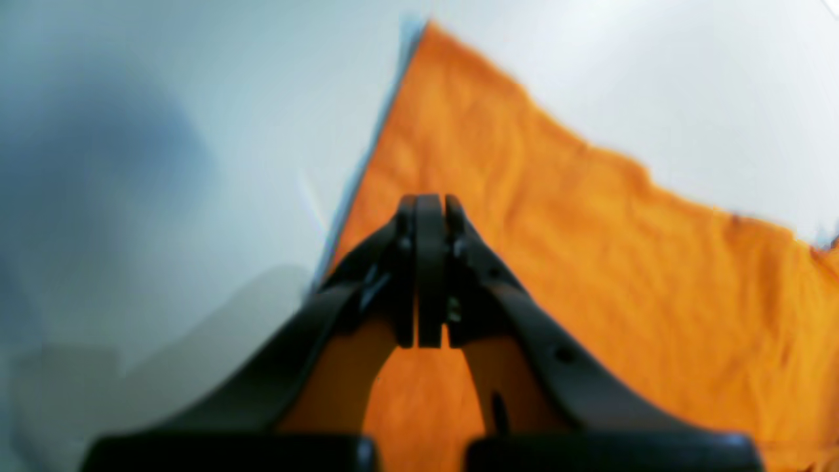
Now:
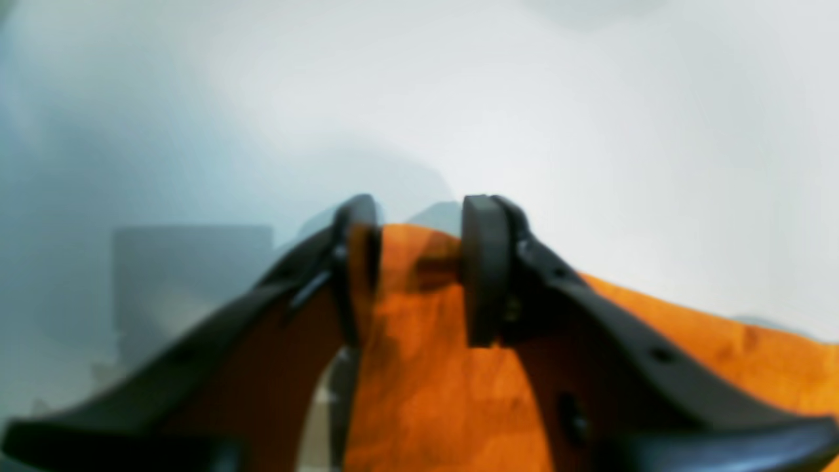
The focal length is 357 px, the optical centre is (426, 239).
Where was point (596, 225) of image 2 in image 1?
[539, 75]
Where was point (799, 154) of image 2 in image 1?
[635, 78]
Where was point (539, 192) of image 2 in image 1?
[514, 50]
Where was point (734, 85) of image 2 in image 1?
[605, 39]
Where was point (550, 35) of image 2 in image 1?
out of view
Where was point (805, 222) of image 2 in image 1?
[639, 110]
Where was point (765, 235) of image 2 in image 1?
[619, 108]
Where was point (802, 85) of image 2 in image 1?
[636, 50]
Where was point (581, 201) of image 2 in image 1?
[533, 61]
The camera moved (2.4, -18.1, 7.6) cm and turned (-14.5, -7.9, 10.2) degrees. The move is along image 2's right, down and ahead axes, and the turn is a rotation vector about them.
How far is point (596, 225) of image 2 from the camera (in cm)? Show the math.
Same point in image 1: (539, 75)
Lens distortion: small
Corrected for the turn = (539, 75) rotated by (14.5, 7.9, -10.2) degrees = (575, -94)
Shift in y = -94 - 225 = -319 px
Pixels from centre = -94 - 239 = -333 px
Depth = (focal length * move down - pixels from centre * move ahead) / shift = (357 * (-18.1) - (-333) * 7.6) / (-319) = (-6461.7 - (-2530.8)) / (-319) = -3930.9 / (-319) = 12.3 cm
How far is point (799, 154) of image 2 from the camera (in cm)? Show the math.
Same point in image 1: (635, 78)
Lens distortion: too large to triangulate
Estimated depth ~ 12.9 cm
